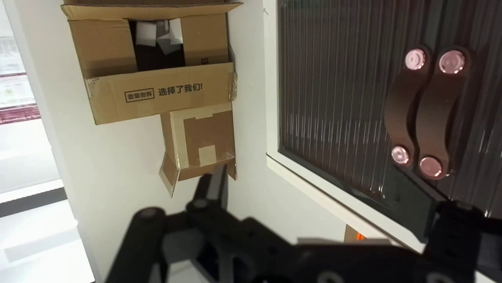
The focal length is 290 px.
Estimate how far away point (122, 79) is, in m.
1.04
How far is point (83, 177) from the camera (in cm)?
137.0
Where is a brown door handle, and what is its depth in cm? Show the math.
Pixel: (408, 85)
Opposite edges: (386, 101), (417, 107)
Span in the image = √((417 − 386)² + (107 − 101)²) = 32 px
True span ≈ 2.4 cm
Depth = focal length × true span / span in the image = 290 × 2.4 / 32 = 21.8 cm
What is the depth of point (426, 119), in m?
0.21
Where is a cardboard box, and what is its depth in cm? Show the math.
Pixel: (131, 94)
Opposite edges: (79, 62), (228, 62)
Span in the image = 228 − 79 = 149 px
True span ≈ 57.8 cm
Depth = focal length × true span / span in the image = 290 × 57.8 / 149 = 112.5 cm
